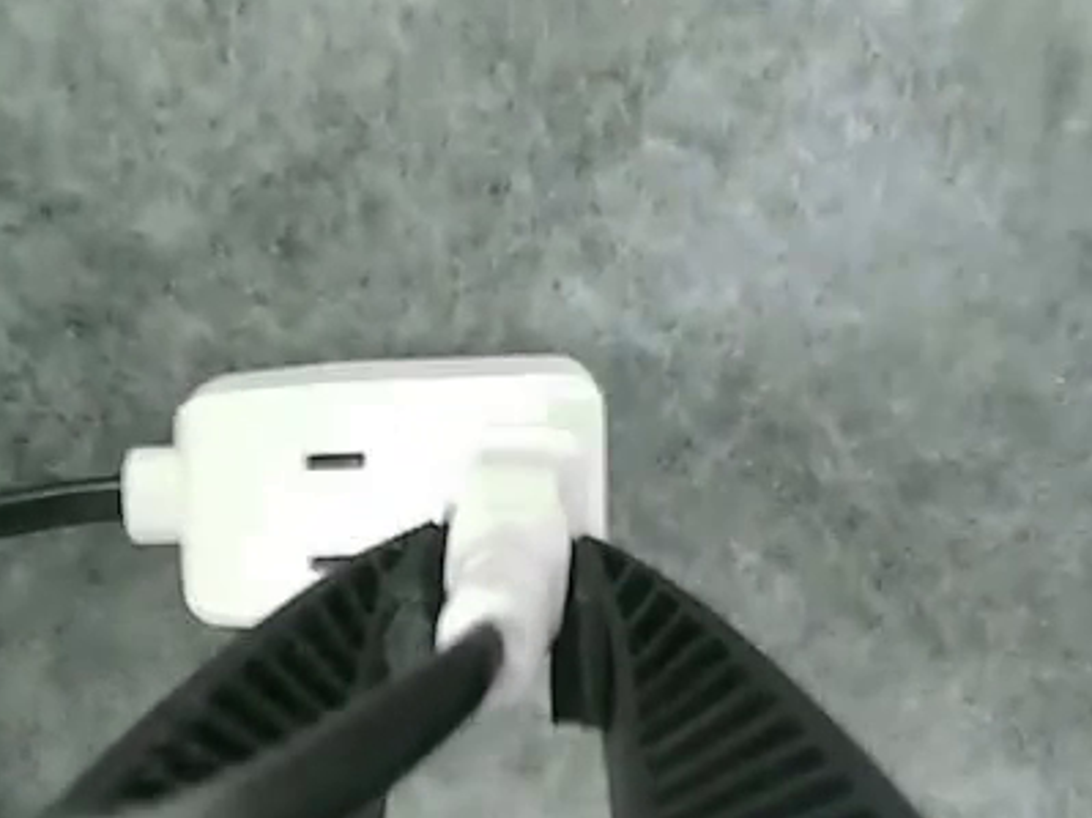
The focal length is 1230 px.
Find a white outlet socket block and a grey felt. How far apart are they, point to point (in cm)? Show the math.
White outlet socket block: pixel (299, 469), depth ~ 13.8 cm
Grey felt: pixel (931, 88), depth ~ 15.3 cm
Offset across the image ~ 8.8 cm
Depth offset = 15.3 - 13.8 = 1.5 cm
Distance = sqrt(offset across the image**2 + depth offset**2) = sqrt(8.8**2 + 1.5**2) = 8.9 cm
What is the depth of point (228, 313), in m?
0.15
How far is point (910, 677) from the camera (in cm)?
16.5
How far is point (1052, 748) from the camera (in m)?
0.17
